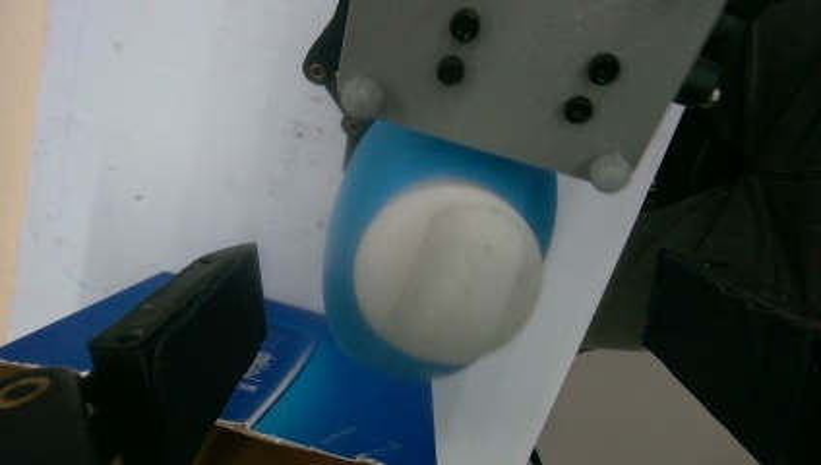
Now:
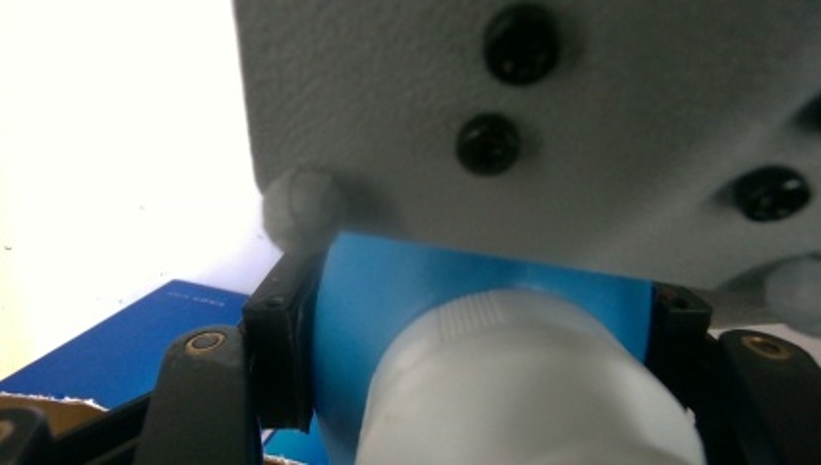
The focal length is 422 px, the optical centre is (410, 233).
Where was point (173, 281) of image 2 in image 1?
[161, 273]
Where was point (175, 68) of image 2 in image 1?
[189, 67]
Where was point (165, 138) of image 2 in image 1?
[171, 132]
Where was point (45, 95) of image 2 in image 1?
[56, 81]
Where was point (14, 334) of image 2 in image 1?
out of view
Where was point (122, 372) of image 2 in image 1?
hidden
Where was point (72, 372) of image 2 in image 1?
[65, 349]
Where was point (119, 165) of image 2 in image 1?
[121, 155]
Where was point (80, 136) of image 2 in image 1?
[86, 123]
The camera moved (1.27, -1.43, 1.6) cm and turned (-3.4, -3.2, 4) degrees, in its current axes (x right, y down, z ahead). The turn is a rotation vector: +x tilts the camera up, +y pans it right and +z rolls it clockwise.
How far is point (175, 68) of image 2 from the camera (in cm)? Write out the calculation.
Match in image 1: (189, 67)
Lens distortion: small
Without the rotation = (189, 67) rotated by (3.4, 3.2, -4) degrees = (202, 58)
Parallax in x = 202 - 175 = 27 px
Pixels from centre = 202 - 410 = -208 px
Depth = (focal length * move right - pixels from centre * move ahead) / parallax = (422 * 1.27 - (-208) * 1.6) / 27 = (535.94 - (-332.8)) / 27 = 868.74 / 27 = 32.2 cm
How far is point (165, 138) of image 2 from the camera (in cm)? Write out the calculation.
Match in image 1: (171, 132)
Lens distortion: small
Without the rotation = (171, 132) rotated by (3.4, 3.2, -4) degrees = (191, 125)
Parallax in x = 191 - 165 = 26 px
Pixels from centre = 191 - 410 = -219 px
Depth = (focal length * move right - pixels from centre * move ahead) / parallax = (422 * 1.27 - (-219) * 1.6) / 26 = (535.94 - (-350.4)) / 26 = 886.34 / 26 = 34.1 cm
